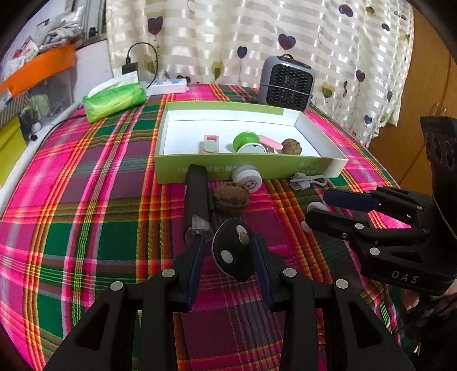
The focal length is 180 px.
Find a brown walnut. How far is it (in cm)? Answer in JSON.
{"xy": [230, 198], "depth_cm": 13.8}
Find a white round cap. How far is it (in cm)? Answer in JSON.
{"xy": [247, 178], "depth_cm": 15.7}
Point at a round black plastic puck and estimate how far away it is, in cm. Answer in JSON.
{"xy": [234, 254], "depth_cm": 10.9}
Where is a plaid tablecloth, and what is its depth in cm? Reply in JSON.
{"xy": [94, 200], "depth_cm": 14.1}
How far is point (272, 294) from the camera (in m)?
0.066
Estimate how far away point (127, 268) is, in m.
0.108
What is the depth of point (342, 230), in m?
0.107
